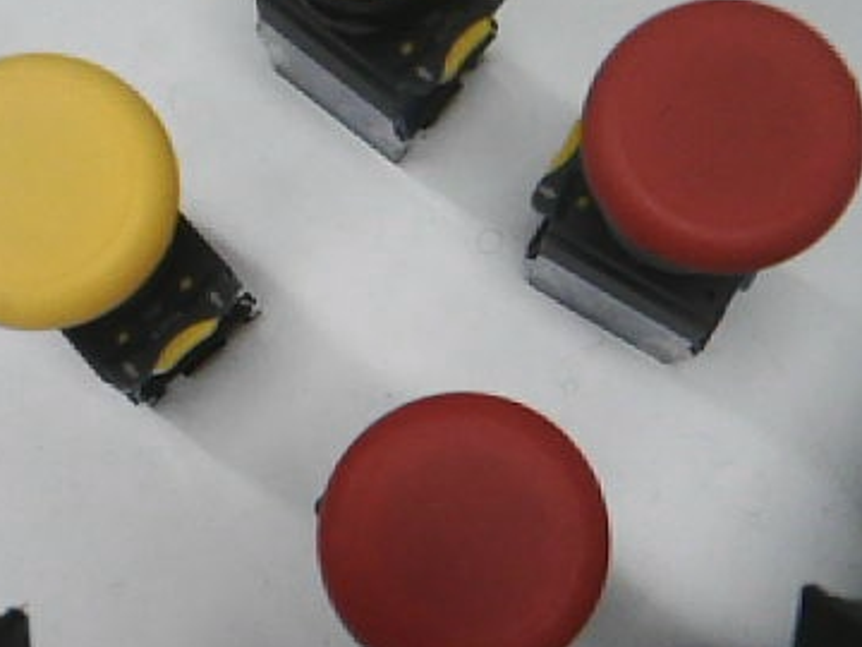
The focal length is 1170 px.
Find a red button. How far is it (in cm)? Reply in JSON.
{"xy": [463, 530], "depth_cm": 15.3}
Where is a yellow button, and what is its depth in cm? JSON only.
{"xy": [37, 178], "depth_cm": 15.9}
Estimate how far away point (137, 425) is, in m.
0.230
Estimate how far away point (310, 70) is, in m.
0.221
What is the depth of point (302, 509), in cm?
22.8
